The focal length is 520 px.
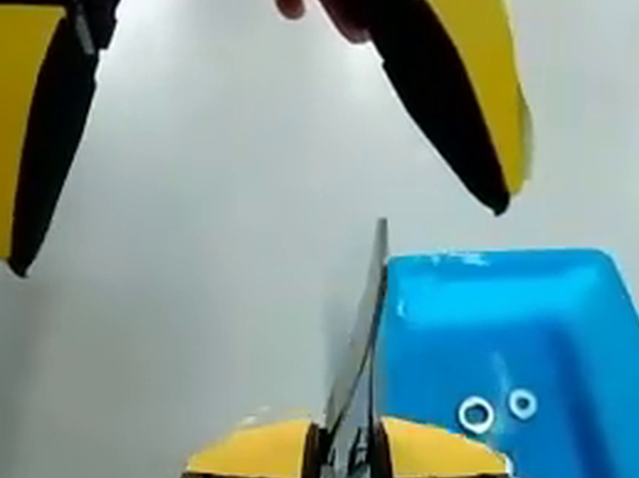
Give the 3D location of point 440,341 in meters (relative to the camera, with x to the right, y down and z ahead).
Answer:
(0.062, 0.054, 0.261)

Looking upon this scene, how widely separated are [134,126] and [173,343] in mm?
190

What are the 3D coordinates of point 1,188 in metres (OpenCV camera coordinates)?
(-0.056, -0.008, 0.079)

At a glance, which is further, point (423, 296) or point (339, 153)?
point (339, 153)

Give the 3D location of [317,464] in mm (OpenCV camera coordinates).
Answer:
(-1, 44, 96)

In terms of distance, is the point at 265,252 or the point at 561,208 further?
the point at 561,208

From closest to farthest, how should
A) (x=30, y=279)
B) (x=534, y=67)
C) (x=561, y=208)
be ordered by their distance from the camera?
1. (x=30, y=279)
2. (x=561, y=208)
3. (x=534, y=67)

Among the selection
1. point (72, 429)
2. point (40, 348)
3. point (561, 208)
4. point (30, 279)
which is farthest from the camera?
point (561, 208)

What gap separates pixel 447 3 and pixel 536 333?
0.705 ft

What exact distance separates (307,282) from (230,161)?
0.11 m

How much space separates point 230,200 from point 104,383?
0.14 meters

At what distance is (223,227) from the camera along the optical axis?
310 mm

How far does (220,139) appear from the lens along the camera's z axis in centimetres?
36.5

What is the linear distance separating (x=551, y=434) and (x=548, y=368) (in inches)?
1.52

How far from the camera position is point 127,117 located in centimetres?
37.9

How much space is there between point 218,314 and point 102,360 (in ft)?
0.22

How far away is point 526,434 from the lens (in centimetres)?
22.7

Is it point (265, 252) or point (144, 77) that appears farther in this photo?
point (144, 77)

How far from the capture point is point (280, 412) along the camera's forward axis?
0.24 metres

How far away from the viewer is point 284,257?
29.7cm

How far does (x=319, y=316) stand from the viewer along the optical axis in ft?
0.90

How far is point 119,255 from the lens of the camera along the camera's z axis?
290mm

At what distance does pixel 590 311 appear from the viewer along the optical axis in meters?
0.24
